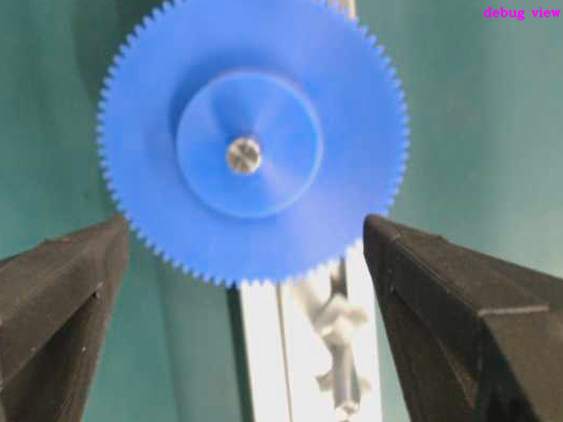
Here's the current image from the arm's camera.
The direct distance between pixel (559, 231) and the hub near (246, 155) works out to 171 mm.
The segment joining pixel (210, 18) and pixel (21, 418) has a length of 172 mm.
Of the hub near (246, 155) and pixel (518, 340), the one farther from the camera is the hub near (246, 155).
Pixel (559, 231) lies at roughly 327 mm from the camera.
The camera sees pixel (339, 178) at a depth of 267 mm.
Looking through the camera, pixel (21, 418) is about 123 mm away.
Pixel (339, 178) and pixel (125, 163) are 86 mm apart.
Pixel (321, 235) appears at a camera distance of 274 mm.
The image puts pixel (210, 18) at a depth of 254 mm.
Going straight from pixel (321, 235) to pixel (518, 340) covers 183 mm.
